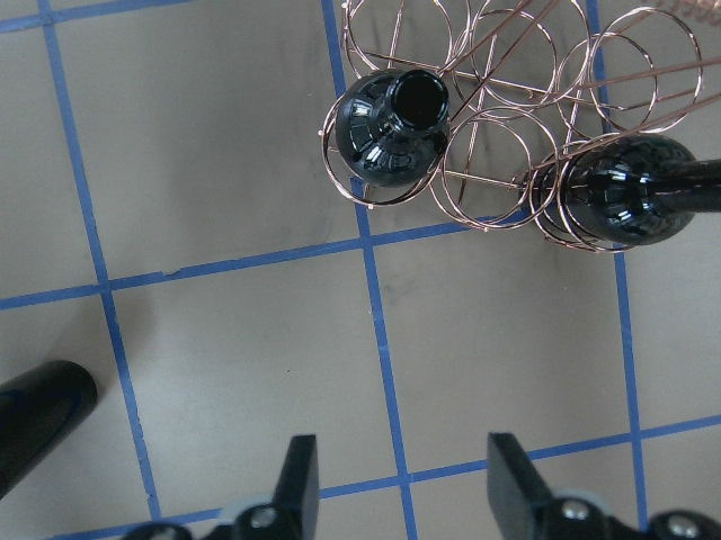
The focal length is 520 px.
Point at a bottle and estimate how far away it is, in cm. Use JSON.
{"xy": [391, 118], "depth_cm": 23.0}
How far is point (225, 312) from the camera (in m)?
0.488
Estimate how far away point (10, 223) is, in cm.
46.8
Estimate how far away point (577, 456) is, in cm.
52.5
